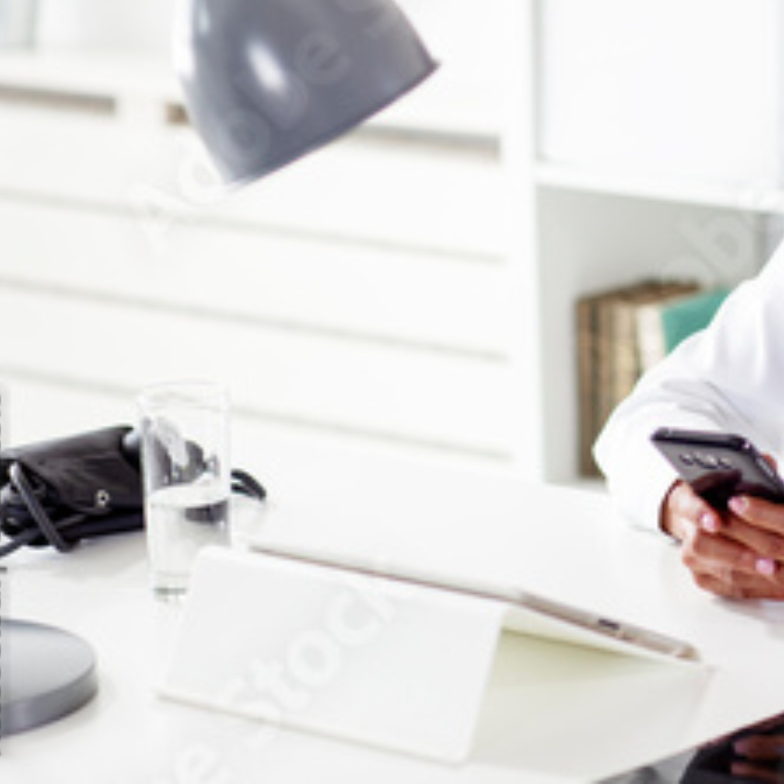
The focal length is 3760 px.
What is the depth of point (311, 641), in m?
2.26
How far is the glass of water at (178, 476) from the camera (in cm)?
247.2
